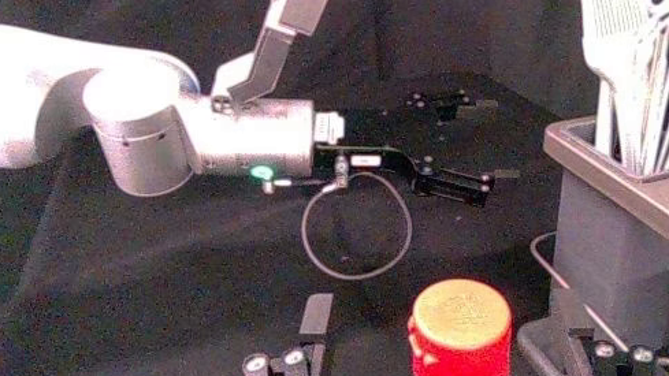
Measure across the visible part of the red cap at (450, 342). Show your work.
Physical size ≈ 2.8 cm
Edge pixels: (409, 342), (509, 342)
Size in pixels = 509 - 409 = 100 px
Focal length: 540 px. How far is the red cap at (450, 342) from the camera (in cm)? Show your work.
Distance = focal length * physical size / size in pixels = 540 * 2.8 / 100 = 15.1 cm
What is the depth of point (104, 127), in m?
0.338
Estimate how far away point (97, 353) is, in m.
0.355
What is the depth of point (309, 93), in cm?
83.3
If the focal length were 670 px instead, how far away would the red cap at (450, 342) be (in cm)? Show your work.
Distance = focal length * physical size / size in pixels = 670 * 2.8 / 100 = 18.8 cm
